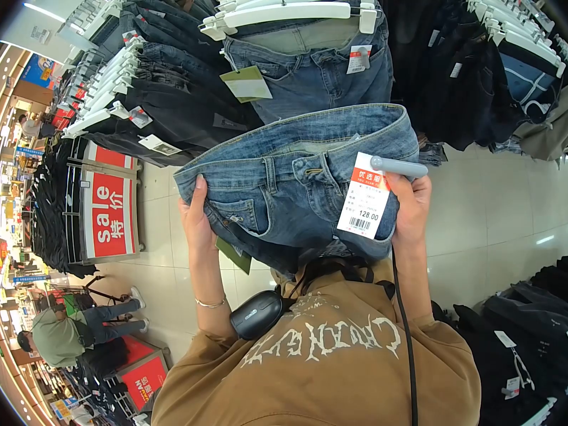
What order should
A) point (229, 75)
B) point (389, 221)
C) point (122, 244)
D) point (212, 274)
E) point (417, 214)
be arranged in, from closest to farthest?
point (417, 214) → point (389, 221) → point (212, 274) → point (229, 75) → point (122, 244)

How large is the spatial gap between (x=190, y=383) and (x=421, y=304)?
0.351m

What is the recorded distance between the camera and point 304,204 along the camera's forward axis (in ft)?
1.097

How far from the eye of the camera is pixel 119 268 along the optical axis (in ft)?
6.074

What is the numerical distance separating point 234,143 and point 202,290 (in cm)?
23.0

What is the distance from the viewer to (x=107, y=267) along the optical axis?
1.869m

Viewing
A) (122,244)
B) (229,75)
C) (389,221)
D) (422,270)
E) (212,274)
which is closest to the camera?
(389,221)

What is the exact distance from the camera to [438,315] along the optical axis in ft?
2.474

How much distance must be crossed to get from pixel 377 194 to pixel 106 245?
1.722 meters

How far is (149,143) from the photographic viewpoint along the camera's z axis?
539 mm

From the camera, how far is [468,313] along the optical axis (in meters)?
0.712

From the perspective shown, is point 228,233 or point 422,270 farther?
point 228,233

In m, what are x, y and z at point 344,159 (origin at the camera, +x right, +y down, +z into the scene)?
(0.064, -0.057, 0.221)

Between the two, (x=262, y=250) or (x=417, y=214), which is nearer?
(x=417, y=214)

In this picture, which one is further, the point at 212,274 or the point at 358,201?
the point at 212,274

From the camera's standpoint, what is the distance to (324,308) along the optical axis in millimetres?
301

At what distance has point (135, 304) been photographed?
4.904ft

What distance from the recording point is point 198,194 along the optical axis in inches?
10.89

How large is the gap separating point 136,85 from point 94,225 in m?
1.295

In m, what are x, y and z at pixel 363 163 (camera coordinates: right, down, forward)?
(0.082, -0.051, 0.211)

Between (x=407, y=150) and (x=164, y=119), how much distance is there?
567 mm

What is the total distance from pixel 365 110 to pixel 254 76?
1.090 ft

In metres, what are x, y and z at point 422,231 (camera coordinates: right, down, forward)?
(0.159, 0.021, 0.214)
